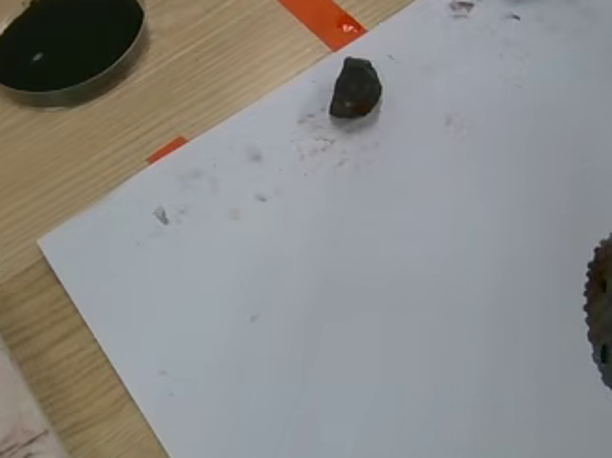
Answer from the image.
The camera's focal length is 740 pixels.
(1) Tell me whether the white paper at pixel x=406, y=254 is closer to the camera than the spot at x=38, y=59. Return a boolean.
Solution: true
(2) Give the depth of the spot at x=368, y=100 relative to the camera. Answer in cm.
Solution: approx. 33 centimeters
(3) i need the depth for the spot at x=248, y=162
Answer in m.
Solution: approx. 0.32 meters
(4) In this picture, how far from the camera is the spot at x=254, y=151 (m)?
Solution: approx. 0.33 meters
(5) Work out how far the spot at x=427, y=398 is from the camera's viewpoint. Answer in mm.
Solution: approx. 269 millimeters
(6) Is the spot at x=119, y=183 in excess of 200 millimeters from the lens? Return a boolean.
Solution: true
